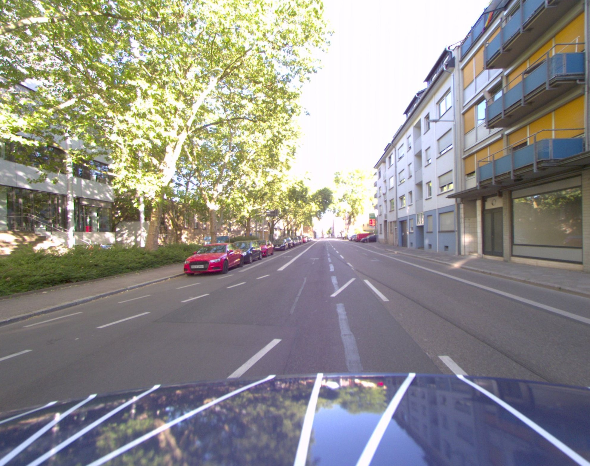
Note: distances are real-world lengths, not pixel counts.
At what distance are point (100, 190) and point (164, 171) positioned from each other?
16.9 metres

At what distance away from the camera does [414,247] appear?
2540 centimetres

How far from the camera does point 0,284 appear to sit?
8744 mm

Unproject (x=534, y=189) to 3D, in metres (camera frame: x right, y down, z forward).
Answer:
(10.00, -1.80, 10.38)

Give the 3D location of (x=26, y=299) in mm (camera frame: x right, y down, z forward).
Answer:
(-7679, 1944, 8644)

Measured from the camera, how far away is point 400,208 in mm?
29850

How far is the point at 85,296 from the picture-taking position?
356 inches

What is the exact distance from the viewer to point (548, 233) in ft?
37.8

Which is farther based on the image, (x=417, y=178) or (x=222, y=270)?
(x=417, y=178)

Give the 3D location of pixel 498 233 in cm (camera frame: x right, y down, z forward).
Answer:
(1032, 0, 1276)

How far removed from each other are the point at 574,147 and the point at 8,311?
666 inches

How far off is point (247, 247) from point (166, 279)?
27.1 feet

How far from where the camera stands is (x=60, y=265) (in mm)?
10965

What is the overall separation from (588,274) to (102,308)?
48.6 ft

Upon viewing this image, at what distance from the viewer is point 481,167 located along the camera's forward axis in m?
14.1

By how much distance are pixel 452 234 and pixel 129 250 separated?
19533mm

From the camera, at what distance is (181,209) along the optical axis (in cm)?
4065

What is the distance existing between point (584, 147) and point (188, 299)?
13396 millimetres

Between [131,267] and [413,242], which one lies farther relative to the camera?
[413,242]

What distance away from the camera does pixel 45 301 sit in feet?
27.8

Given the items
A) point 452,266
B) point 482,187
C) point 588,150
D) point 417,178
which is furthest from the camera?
point 417,178

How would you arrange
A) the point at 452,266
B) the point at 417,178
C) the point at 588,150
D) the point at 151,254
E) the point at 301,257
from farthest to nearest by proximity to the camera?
the point at 417,178 → the point at 301,257 → the point at 151,254 → the point at 452,266 → the point at 588,150

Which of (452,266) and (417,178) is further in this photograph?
(417,178)
